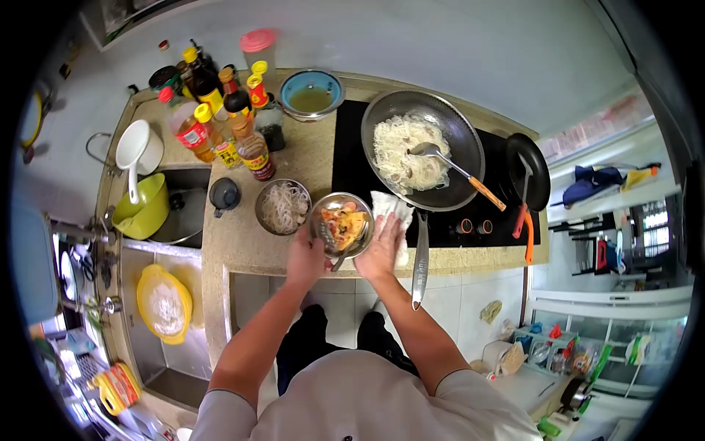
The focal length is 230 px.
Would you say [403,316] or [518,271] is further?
[518,271]

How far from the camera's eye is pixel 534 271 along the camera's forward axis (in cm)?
163.3

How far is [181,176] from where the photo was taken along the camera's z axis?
0.718 meters

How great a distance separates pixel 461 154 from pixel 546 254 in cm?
63.8

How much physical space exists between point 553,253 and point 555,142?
1206 mm

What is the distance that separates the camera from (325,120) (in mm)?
606

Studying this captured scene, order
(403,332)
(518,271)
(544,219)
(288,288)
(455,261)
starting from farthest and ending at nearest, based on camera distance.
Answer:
(518,271) → (544,219) → (455,261) → (403,332) → (288,288)

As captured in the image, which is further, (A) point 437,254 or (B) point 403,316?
(A) point 437,254

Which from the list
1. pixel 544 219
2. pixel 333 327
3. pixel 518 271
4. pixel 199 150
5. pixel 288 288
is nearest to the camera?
pixel 288 288

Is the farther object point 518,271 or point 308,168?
point 518,271

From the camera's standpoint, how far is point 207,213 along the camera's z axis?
0.504 metres

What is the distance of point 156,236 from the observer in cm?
52.3

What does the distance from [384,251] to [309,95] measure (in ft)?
1.548

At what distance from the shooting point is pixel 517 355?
1120 mm

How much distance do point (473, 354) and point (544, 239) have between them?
130.4 centimetres

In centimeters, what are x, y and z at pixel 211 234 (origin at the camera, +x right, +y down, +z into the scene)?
(-37.9, 4.5, 49.7)

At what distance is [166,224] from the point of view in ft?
1.938

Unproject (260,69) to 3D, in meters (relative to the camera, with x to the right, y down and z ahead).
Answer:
(-0.181, -0.278, 0.329)

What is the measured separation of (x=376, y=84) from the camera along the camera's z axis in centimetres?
64.9

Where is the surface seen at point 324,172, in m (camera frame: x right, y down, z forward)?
(-0.086, -0.119, 0.583)

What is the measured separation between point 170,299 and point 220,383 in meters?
0.503

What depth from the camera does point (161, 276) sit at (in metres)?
0.537

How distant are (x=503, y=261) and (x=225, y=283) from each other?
0.864m
